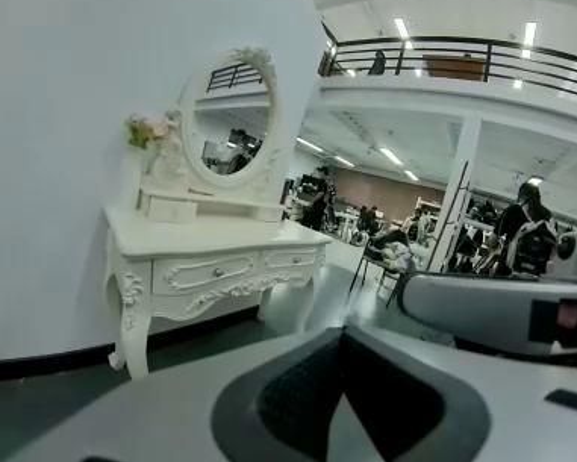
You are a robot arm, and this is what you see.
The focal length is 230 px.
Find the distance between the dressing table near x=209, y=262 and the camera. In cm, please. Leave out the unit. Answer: 73
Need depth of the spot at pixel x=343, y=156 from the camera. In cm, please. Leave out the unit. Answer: 500
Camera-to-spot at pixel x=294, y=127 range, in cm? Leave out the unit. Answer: 137
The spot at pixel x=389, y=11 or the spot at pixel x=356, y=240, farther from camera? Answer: spot at pixel x=356, y=240
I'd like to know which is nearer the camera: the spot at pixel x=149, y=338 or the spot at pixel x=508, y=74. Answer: spot at pixel x=149, y=338
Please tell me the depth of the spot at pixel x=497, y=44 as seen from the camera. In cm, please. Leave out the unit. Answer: 169
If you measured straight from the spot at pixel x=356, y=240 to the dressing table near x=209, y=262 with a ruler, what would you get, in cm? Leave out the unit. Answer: 460
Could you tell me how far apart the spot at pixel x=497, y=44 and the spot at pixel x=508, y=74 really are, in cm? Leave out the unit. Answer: 48
